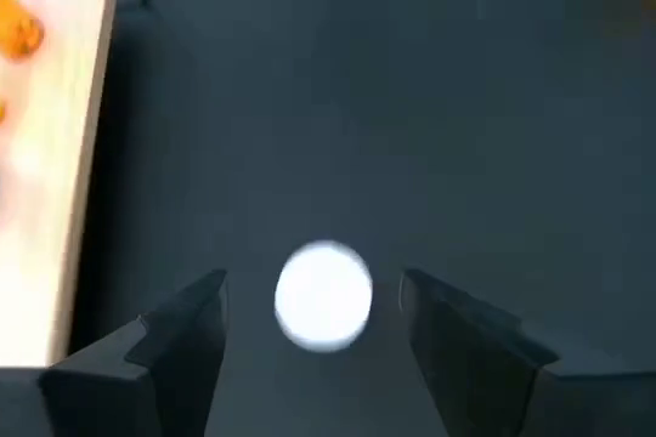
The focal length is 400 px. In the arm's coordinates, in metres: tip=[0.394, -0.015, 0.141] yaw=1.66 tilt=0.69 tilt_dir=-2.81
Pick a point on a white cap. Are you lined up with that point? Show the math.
White cap: pixel (324, 283)
Spot straight below the gripper: (332, 316)
Offset right in the picture ≈ -0.003 m
Offset up in the picture ≈ 0.015 m
Picture right, in the arm's axes = (cos(yaw), sin(yaw)) = (cos(1.66), sin(1.66)) = (-0.089, 0.996)
Picture up, in the arm's axes = (-sin(yaw), cos(yaw)) = (-0.996, -0.089)
Move = offset right × picture right + offset up × picture up = -0.003 × (-0.089, 0.996) + 0.015 × (-0.996, -0.089) = (-0.015, -0.004) m
New position = tip + move = (0.394, -0.015) + (-0.015, -0.004) = (0.379, -0.019) m
Distance to move = √((-0.015)² + (-0.004)²) = 0.016 m
Lined up (within 0.02 m)? 0.016 < 0.02, so yes
